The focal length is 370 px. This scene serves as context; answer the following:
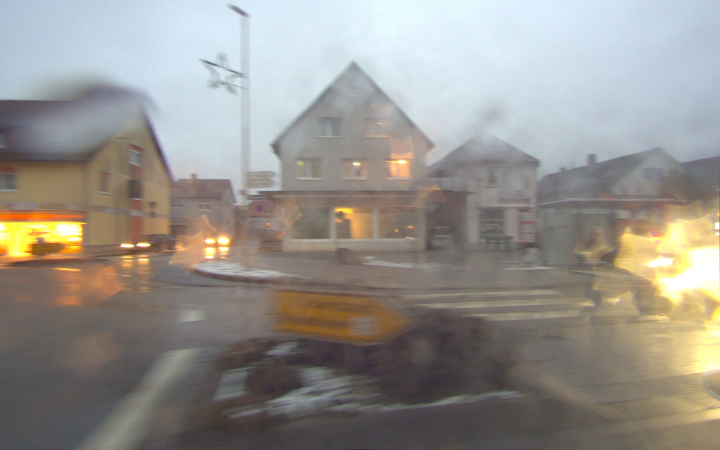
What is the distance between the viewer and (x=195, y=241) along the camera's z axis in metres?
44.2

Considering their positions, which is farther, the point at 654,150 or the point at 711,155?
the point at 711,155

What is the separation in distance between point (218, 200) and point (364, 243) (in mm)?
36464

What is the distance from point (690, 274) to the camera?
25.9 feet

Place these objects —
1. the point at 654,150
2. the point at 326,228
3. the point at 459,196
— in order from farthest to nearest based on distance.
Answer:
the point at 654,150 > the point at 459,196 > the point at 326,228

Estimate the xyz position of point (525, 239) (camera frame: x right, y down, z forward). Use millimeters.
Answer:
(5739, 382, 13042)

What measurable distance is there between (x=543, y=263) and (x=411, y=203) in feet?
44.5

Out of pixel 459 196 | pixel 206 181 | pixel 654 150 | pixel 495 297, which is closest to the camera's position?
pixel 495 297

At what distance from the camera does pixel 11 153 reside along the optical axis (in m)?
24.3

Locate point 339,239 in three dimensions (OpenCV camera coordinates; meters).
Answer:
(-1.60, 0.78, 25.52)

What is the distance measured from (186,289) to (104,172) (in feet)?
80.2

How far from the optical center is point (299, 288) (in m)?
8.74

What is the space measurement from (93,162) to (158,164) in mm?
9683

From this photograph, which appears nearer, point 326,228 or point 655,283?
point 655,283

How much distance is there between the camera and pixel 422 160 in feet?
84.4

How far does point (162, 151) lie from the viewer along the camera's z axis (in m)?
35.1

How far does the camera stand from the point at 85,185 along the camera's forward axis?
25014mm

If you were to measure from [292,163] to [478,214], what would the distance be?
13.5 meters

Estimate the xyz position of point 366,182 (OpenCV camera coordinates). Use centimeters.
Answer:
(26, -299, 2549)

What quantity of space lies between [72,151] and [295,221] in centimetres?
1557

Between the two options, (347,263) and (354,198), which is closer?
(347,263)

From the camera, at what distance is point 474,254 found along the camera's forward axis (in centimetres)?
2684

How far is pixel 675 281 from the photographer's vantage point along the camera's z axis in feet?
26.8
